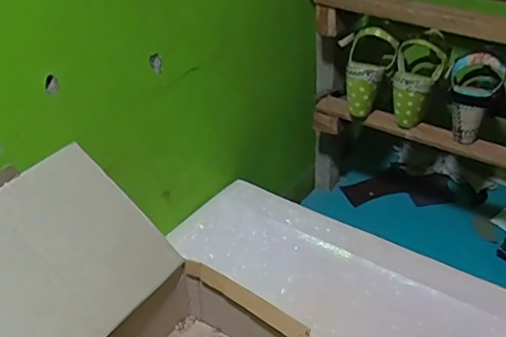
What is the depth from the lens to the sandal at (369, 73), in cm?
87.4
